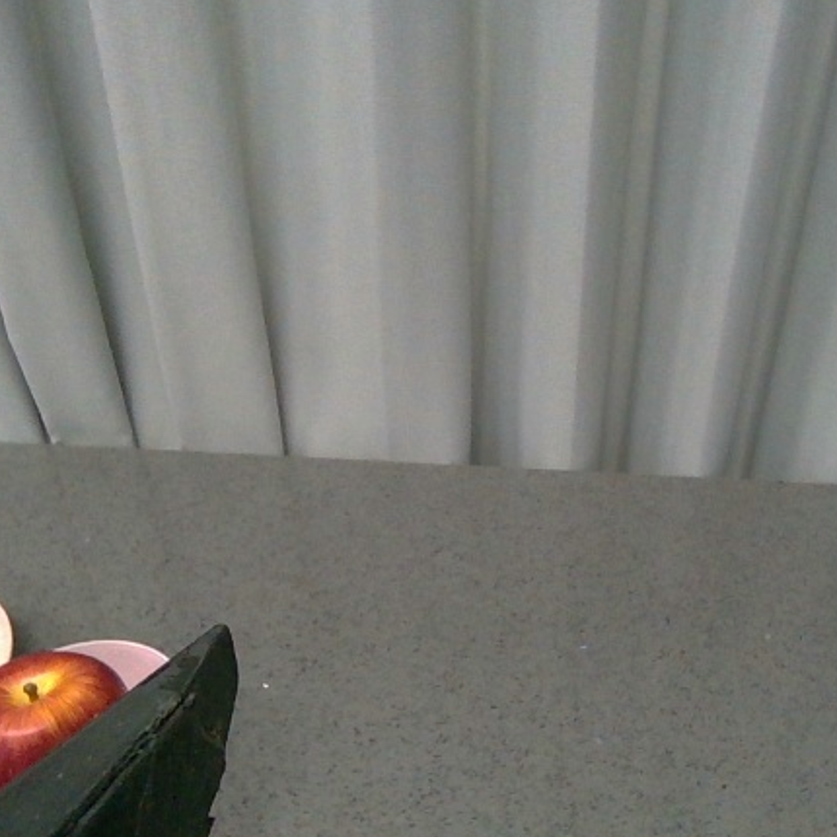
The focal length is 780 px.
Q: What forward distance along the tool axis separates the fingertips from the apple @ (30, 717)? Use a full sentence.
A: Ignoring sideways offset, the apple @ (30, 717) is ahead of the fingertips along the gripper's axis by 0.174 m.
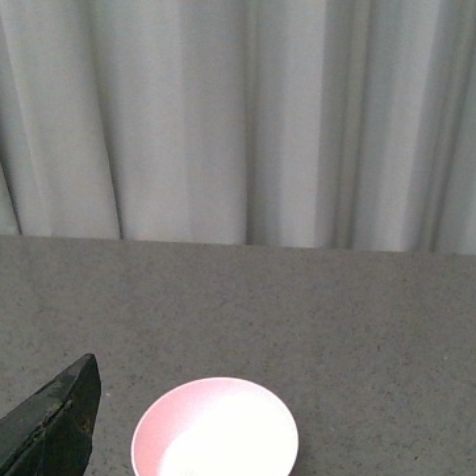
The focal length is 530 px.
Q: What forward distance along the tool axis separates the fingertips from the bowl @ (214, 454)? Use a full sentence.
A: Ignoring sideways offset, the bowl @ (214, 454) is ahead of the fingertips along the gripper's axis by 0.210 m.
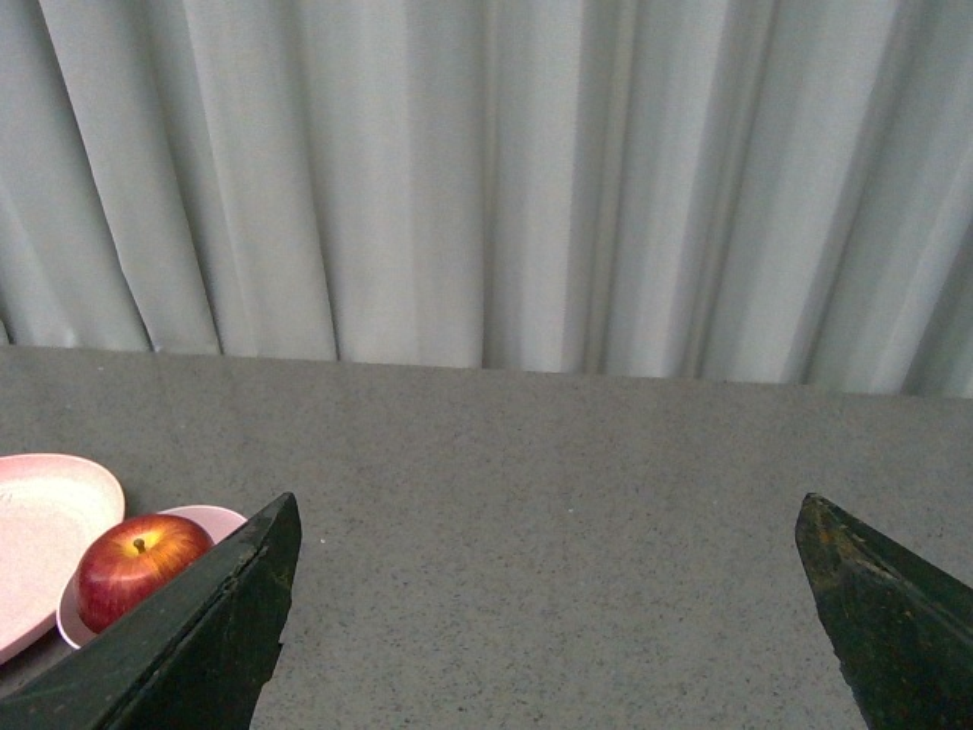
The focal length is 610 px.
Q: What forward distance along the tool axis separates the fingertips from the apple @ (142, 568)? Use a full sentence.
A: Ignoring sideways offset, the apple @ (142, 568) is ahead of the fingertips along the gripper's axis by 0.173 m.
